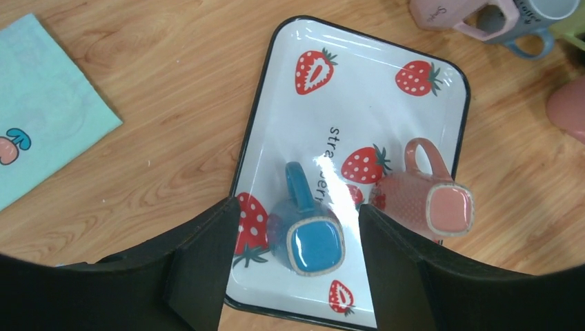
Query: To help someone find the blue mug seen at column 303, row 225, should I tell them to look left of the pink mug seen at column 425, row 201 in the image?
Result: yes
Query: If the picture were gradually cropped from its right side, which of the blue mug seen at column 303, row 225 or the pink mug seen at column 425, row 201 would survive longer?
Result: the blue mug
